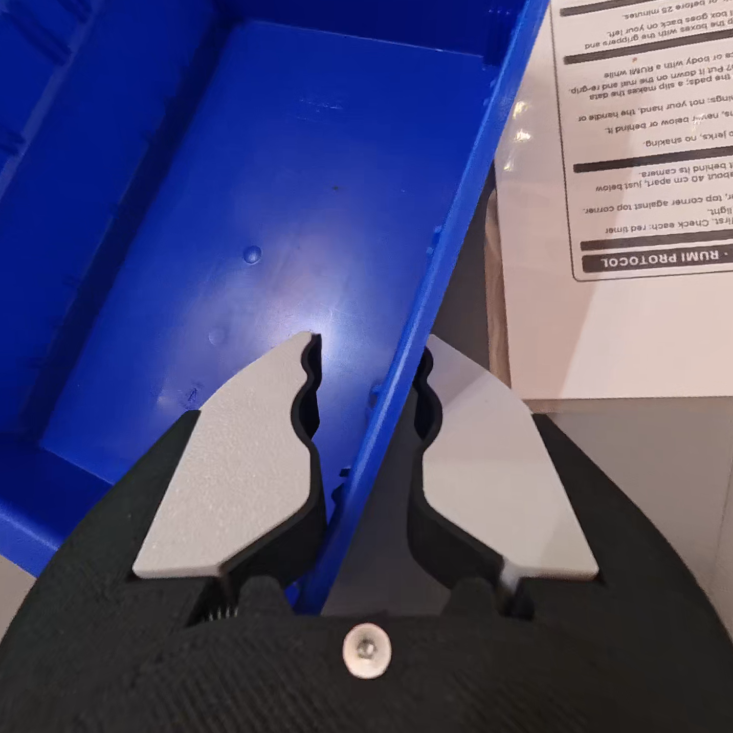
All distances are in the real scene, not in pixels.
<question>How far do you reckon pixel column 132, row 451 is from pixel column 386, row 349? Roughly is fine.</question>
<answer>The distance is about 0.13 meters.</answer>
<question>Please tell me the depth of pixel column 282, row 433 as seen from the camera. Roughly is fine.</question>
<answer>Maybe 0.09 meters.</answer>
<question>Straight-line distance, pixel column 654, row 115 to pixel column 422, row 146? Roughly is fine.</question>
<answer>I get 0.11 meters.</answer>
